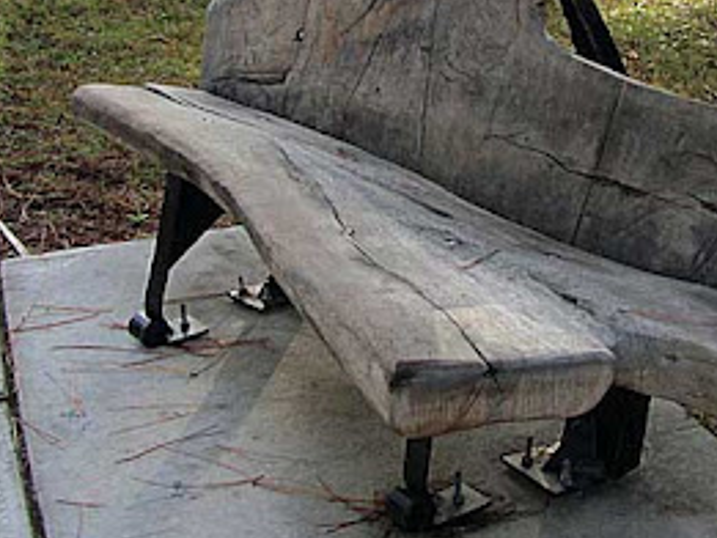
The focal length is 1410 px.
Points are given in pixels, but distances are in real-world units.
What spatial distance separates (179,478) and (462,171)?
2.39 ft

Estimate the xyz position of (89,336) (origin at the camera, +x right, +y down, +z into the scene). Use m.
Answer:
(-0.56, 0.14, 3.01)

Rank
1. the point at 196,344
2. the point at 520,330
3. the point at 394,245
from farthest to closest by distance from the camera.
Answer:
1. the point at 196,344
2. the point at 394,245
3. the point at 520,330

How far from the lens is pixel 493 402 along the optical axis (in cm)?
158

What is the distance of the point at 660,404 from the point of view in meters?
2.71

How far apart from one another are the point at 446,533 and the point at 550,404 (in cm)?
69

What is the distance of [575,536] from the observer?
2.25 m

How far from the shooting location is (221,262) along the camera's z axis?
3.39 m

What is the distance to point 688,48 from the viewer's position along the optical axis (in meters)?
5.10

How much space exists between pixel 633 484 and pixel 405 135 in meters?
0.78

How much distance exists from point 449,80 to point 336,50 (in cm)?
38

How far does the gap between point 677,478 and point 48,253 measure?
1.70 metres

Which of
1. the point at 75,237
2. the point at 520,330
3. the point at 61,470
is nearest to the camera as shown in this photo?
the point at 520,330

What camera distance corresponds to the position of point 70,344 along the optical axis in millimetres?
2973

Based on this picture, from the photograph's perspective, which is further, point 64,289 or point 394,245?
point 64,289

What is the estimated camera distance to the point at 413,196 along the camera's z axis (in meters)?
2.41

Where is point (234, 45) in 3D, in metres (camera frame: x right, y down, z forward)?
(-0.28, -0.51, 3.20)

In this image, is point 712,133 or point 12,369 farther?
point 12,369

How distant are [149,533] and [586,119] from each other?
0.96 meters

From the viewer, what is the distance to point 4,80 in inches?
197

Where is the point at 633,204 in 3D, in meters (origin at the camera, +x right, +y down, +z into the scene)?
(0.43, -0.10, 2.20)

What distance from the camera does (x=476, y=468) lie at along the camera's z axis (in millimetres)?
2479

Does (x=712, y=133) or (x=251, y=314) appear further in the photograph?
(x=251, y=314)
